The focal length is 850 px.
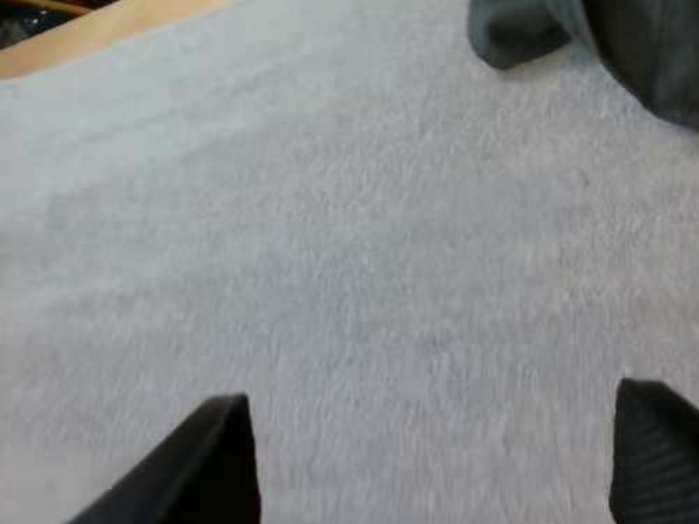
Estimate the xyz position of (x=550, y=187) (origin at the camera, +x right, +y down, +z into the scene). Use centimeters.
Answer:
(11.3, -4.2, 47.3)

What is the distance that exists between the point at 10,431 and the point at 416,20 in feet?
1.37

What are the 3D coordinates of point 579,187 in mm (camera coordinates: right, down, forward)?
(127, -41, 462)

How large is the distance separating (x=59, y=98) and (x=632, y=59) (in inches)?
22.24

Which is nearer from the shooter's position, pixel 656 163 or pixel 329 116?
pixel 656 163

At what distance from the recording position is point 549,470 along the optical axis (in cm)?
40.2

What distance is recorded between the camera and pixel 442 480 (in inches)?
16.92

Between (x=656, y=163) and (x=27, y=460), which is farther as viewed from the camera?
(x=27, y=460)

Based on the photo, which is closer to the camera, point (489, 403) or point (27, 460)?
point (489, 403)

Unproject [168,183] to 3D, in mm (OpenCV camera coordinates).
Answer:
(-140, -61, 667)

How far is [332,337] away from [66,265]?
282 millimetres

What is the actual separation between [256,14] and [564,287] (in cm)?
39.1

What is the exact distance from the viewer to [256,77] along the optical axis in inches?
26.35

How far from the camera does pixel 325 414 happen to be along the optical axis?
1.606 feet

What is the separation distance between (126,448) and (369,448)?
0.19 m

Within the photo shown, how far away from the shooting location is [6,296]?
2.336ft

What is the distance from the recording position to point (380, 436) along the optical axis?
46.2 cm

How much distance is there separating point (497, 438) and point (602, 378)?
6.0 cm

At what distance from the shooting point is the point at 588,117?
480 mm

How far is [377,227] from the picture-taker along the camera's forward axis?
531 millimetres

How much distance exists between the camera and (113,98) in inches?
30.03
